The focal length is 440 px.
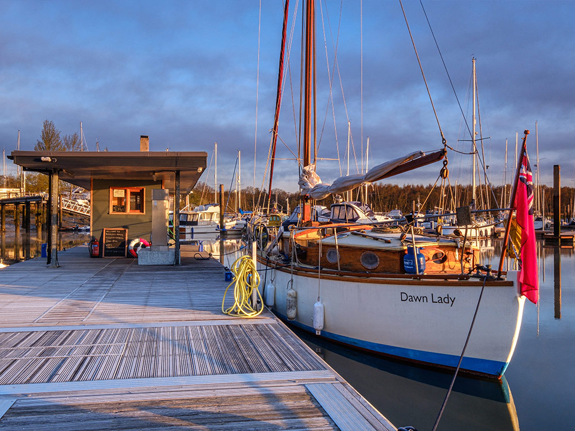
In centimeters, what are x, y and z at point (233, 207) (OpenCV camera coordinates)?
(-738, -106, 5936)

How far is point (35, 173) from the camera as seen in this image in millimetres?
55600

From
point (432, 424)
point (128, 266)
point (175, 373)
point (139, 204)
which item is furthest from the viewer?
point (139, 204)

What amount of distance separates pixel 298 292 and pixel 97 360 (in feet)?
13.7

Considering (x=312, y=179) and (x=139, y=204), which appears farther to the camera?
(x=139, y=204)

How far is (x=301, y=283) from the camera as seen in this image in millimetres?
7980

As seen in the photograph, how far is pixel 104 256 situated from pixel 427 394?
39.8ft

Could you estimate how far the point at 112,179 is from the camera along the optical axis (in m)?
15.3

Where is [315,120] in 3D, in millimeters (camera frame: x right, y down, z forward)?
(737, -2568, 11755)

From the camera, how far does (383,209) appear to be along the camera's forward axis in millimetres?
60723

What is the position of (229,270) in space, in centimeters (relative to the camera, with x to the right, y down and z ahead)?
(-158, 147, 1169)

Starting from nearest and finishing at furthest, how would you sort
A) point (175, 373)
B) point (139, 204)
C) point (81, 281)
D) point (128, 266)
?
1. point (175, 373)
2. point (81, 281)
3. point (128, 266)
4. point (139, 204)

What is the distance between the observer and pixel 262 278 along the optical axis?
10322 millimetres

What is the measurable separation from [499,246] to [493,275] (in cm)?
2985

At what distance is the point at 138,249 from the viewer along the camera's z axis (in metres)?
14.5

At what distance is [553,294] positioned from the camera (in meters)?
13.8

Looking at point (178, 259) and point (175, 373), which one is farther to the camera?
point (178, 259)

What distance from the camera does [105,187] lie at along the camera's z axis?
1530 centimetres

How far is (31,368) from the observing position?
4.30m

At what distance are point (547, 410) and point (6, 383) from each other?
640cm

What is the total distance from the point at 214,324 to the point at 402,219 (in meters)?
3.57

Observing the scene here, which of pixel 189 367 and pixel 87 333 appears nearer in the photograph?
pixel 189 367

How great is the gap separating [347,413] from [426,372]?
3525 millimetres
